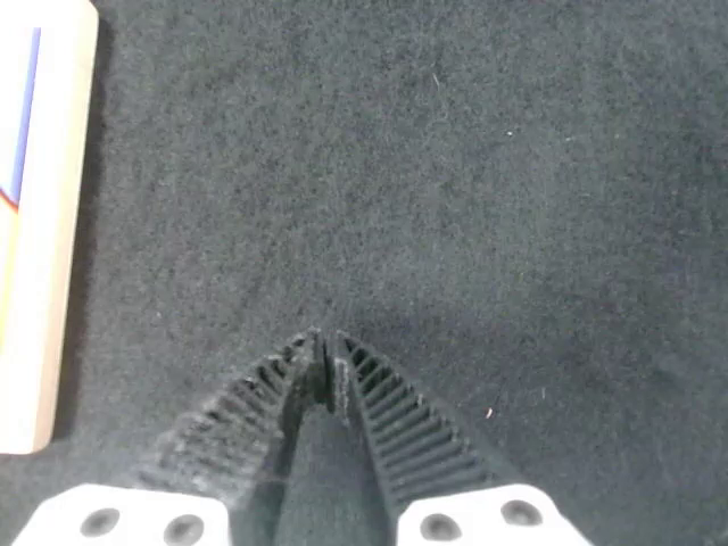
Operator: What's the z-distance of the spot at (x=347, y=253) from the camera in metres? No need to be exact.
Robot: 0.14 meters
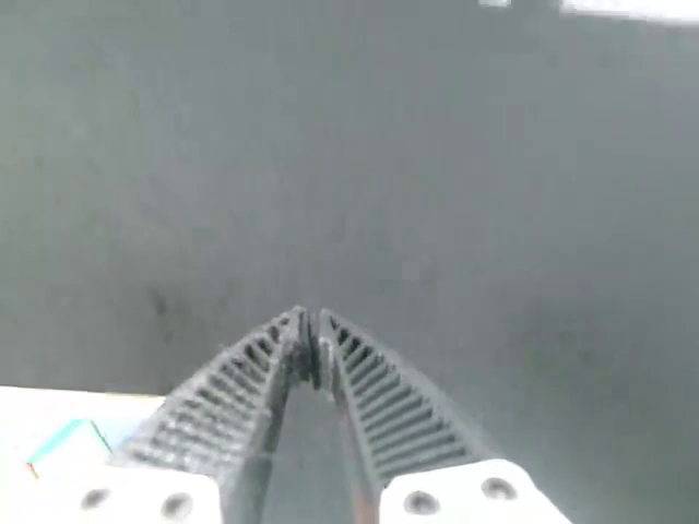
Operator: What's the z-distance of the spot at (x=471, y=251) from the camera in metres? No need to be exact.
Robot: 0.32 meters
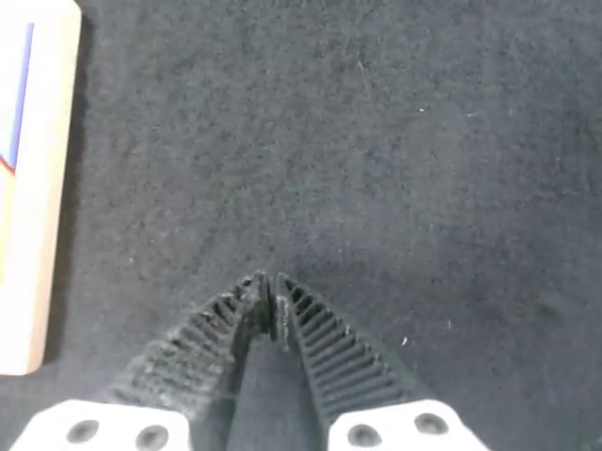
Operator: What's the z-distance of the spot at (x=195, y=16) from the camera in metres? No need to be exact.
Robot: 0.14 meters
